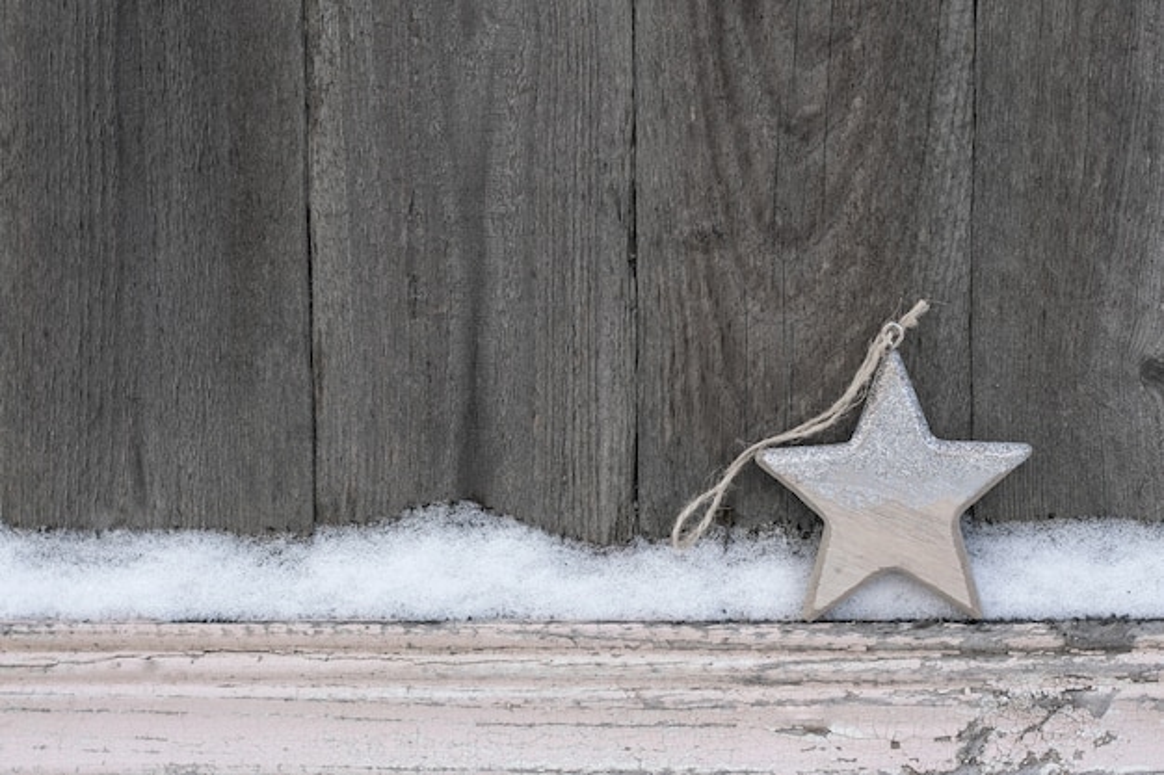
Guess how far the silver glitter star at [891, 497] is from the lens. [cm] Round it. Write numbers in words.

fifty-three centimetres

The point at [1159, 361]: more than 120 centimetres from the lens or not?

no

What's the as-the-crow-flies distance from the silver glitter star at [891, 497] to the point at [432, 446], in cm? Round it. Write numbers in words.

fourteen centimetres

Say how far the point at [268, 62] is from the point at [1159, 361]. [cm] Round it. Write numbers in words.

twenty-nine centimetres

